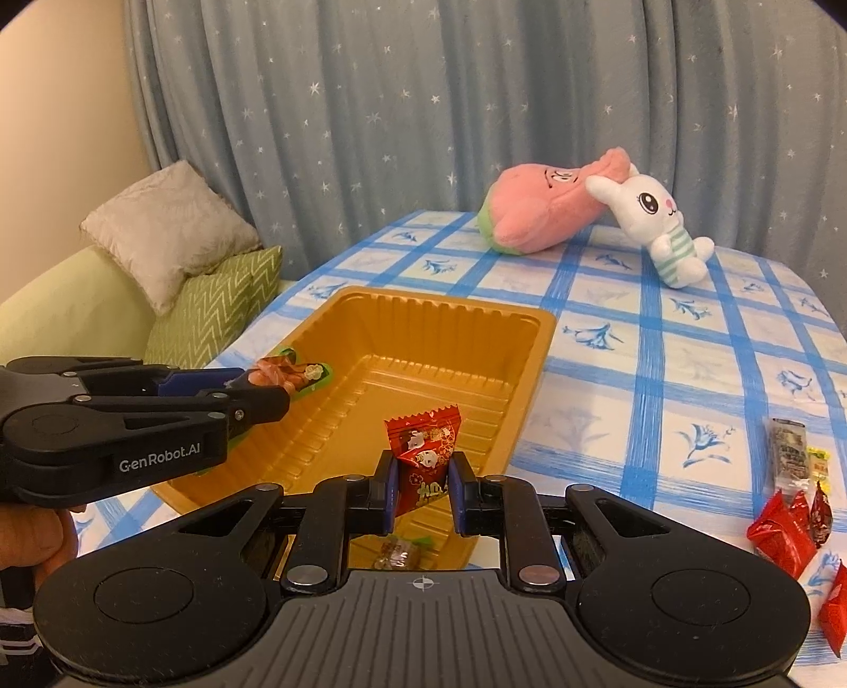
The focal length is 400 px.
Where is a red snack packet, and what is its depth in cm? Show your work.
Pixel: (422, 440)
Edge pixels: (422, 413), (432, 499)
Size in pixels = sqrt((432 - 422)^2 + (499 - 413)^2) = 87 px
True size ≈ 3.2 cm
Distance from the camera = focal length * true size / size in pixels = 400 * 3.2 / 87 = 14.7 cm
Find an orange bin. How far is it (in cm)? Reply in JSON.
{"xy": [398, 352], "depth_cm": 39.5}
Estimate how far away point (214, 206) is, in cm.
103.6
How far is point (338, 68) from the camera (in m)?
0.71
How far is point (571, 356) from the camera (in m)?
0.37
